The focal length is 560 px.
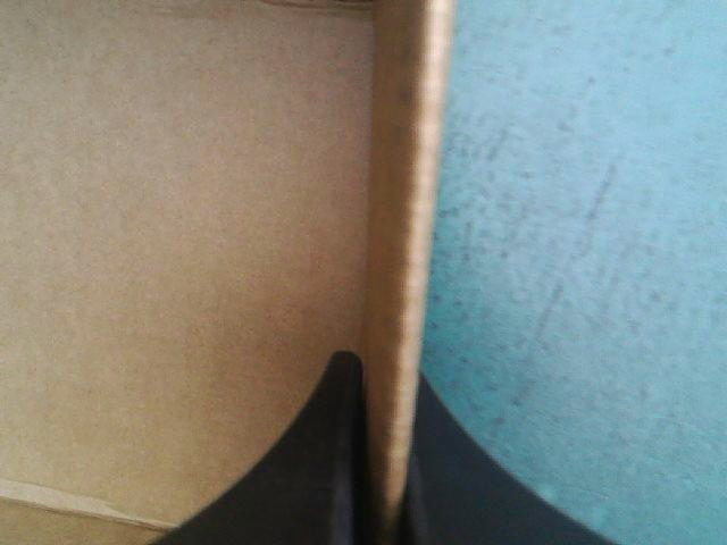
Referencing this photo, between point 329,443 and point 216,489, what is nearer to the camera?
point 329,443

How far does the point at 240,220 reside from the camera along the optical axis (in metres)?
0.16

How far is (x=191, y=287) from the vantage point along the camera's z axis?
0.17 meters

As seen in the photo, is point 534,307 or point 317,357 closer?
point 317,357

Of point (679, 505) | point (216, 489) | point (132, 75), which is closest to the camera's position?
point (132, 75)

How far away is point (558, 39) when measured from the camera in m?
0.24

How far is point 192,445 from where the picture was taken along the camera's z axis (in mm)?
179

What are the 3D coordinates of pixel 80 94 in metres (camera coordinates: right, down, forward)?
(-0.080, -0.043, 0.160)

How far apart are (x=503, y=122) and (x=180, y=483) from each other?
0.19 metres

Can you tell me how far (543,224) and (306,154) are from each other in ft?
0.40

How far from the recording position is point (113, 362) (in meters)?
0.18

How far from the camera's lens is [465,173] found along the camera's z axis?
0.24 m

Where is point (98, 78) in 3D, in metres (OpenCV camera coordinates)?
(-0.074, -0.047, 0.159)

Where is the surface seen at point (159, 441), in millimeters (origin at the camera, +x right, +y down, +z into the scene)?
(-64, 62, 180)

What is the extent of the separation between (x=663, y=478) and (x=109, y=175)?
0.23 metres

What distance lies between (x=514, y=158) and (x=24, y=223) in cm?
18.4

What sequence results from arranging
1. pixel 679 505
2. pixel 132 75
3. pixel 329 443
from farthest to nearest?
1. pixel 679 505
2. pixel 132 75
3. pixel 329 443

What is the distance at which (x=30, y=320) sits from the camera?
17.6 cm

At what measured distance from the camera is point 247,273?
0.17 meters

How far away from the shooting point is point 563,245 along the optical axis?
236 mm

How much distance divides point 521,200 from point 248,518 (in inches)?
7.88

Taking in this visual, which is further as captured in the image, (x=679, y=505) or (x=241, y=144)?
(x=679, y=505)

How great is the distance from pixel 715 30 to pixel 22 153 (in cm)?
26.4
